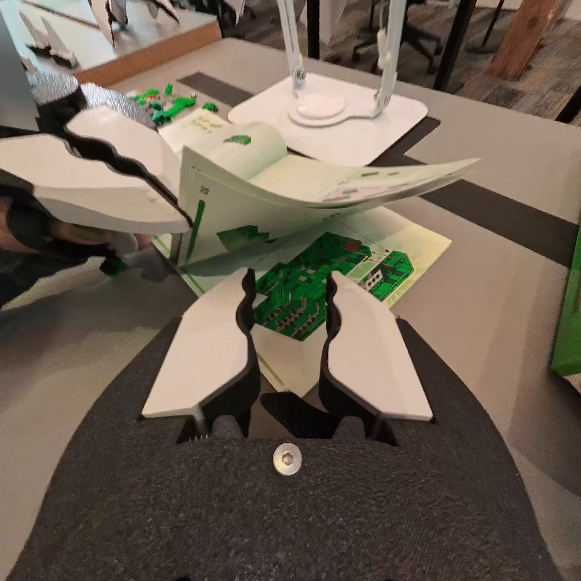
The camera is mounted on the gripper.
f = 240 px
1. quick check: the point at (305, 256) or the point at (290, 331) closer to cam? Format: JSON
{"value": "point at (290, 331)"}
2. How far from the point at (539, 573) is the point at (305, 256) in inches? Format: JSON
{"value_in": 7.2}
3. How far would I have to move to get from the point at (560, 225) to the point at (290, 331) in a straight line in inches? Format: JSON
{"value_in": 9.2}
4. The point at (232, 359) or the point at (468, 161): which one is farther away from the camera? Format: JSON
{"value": "point at (468, 161)"}
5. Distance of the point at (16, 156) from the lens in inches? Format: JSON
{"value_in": 4.0}
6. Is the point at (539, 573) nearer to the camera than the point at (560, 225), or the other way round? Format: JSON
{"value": "point at (539, 573)"}
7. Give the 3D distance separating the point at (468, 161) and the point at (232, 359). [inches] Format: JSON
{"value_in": 9.5}
